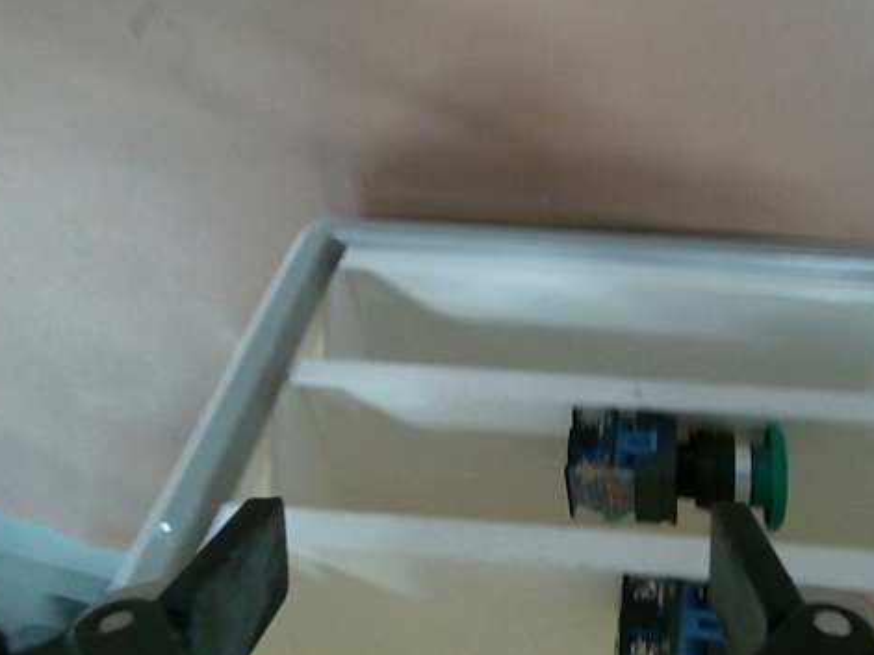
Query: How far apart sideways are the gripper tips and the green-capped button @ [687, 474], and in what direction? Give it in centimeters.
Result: About 6.1 centimeters right.
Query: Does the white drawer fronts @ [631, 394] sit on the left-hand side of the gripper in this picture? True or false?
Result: False
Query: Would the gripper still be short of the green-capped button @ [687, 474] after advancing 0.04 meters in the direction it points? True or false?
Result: True
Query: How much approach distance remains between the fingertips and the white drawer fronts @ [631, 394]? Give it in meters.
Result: Estimated 0.098 meters.
